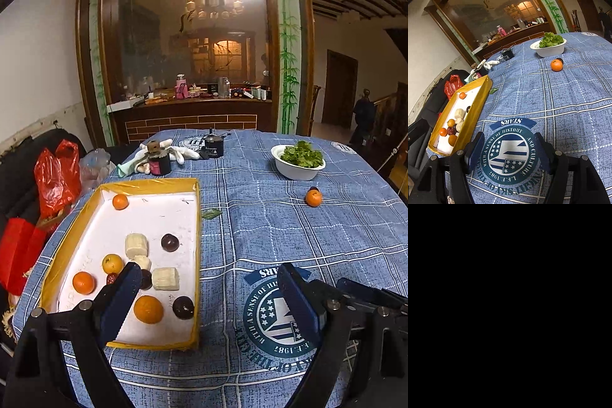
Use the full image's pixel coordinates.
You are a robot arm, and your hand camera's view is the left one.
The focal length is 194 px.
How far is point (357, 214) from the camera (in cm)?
34.2
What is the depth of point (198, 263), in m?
0.235
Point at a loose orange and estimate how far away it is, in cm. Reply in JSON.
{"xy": [313, 198], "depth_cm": 35.7}
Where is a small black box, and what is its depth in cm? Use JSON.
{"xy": [214, 150], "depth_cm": 54.0}
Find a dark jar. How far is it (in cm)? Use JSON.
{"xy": [159, 162], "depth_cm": 45.9}
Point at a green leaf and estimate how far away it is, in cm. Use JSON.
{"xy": [211, 213], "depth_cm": 35.7}
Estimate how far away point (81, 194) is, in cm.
77.1
